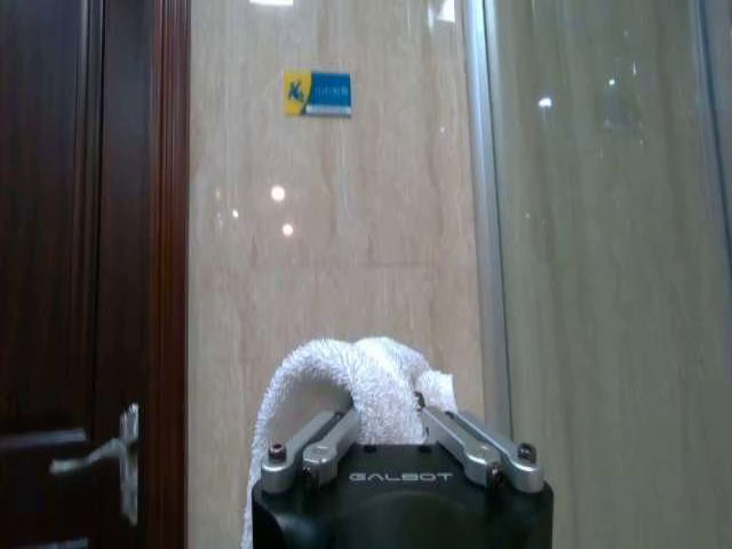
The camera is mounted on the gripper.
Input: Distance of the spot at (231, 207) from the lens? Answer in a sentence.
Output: The spot at (231, 207) sits 62.0 centimeters from the camera.
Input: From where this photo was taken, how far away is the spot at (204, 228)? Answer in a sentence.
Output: Looking through the camera, the spot at (204, 228) is about 61.0 centimeters away.
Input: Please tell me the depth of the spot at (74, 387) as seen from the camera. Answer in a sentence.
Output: In this image, the depth of the spot at (74, 387) is roughly 64.2 centimeters.
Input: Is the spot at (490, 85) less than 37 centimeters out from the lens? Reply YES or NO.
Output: NO.
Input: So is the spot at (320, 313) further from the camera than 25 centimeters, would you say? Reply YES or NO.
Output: YES.
